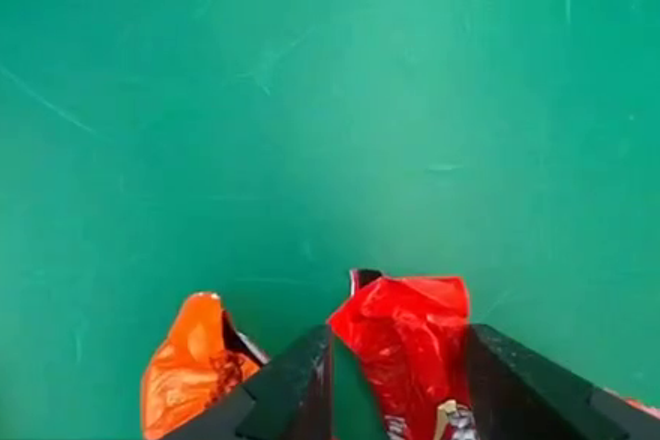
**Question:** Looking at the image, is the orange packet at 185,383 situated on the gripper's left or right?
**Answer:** Left for the orange packet at 185,383.

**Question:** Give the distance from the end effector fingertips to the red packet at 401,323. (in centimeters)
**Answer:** Estimated at 0.7 cm.

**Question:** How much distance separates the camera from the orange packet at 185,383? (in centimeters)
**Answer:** The camera is 10.6 cm from the orange packet at 185,383.

